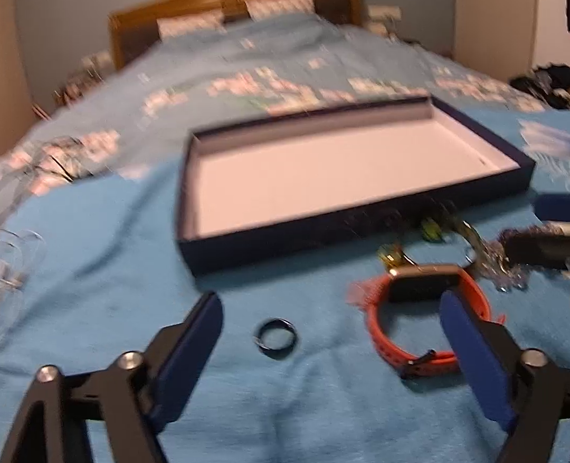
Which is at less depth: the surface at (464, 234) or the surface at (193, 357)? the surface at (193, 357)
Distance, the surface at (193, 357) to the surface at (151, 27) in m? ~2.360 m
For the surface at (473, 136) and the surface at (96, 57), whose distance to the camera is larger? the surface at (96, 57)
